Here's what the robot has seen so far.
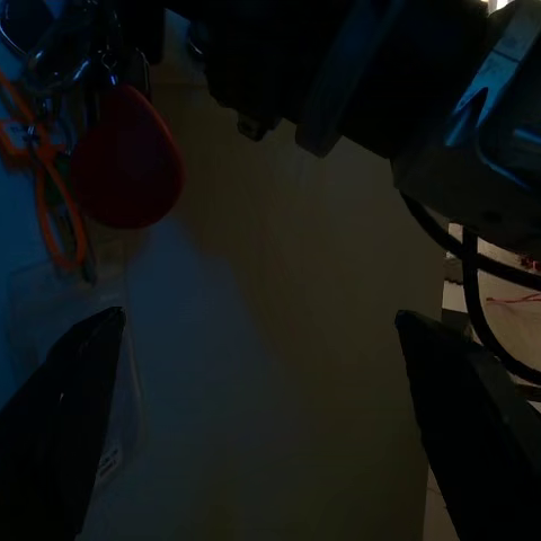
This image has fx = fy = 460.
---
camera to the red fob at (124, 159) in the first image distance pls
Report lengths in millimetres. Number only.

151

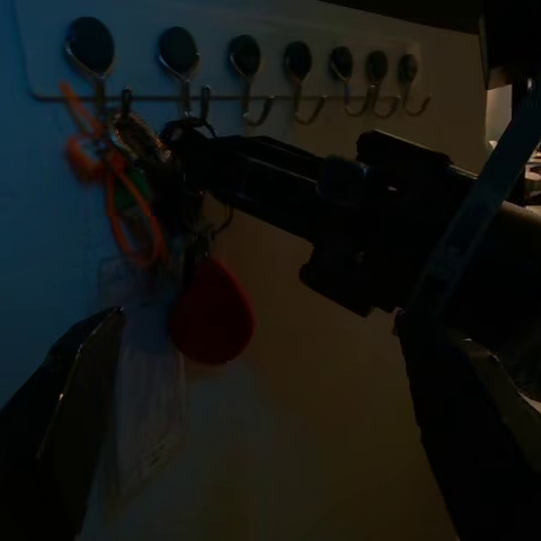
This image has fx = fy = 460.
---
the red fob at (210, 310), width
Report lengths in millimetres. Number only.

37

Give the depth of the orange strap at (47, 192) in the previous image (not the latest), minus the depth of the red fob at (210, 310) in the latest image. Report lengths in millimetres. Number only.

-37

